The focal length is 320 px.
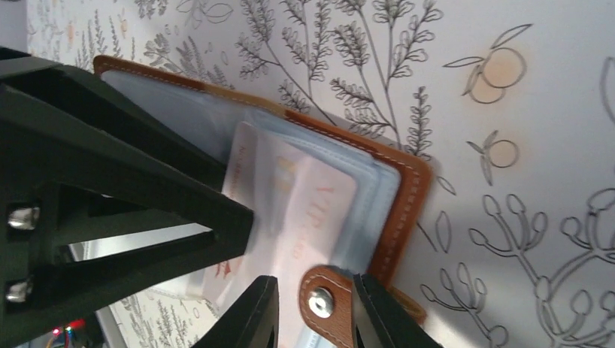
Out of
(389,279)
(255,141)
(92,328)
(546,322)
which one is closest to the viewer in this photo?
(546,322)

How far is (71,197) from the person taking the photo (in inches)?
4.71

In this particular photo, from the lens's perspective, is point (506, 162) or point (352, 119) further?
point (352, 119)

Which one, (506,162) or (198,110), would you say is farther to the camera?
(198,110)

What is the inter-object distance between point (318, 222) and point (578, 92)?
0.075m

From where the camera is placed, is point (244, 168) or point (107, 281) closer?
point (107, 281)

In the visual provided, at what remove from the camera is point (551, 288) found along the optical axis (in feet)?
0.242

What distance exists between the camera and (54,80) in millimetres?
108

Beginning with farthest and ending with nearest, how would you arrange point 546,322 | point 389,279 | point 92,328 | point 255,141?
point 92,328, point 255,141, point 389,279, point 546,322

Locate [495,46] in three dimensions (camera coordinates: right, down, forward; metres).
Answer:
(0.045, -0.031, 0.077)

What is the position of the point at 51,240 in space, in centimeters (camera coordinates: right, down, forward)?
(-7.2, 1.9, 9.1)

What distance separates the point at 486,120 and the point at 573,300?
4.6 centimetres

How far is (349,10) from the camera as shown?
0.336 ft

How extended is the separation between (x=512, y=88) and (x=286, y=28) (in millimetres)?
80

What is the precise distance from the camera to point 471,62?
0.081 m

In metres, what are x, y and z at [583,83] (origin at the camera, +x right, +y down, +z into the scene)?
(0.058, -0.019, 0.067)

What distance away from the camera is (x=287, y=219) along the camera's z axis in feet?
0.376

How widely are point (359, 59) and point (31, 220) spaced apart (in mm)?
100

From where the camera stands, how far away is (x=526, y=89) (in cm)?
7.3

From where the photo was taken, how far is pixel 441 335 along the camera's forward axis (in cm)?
9.3

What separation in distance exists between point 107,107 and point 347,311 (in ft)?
0.351

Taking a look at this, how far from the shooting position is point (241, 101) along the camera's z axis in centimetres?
13.5
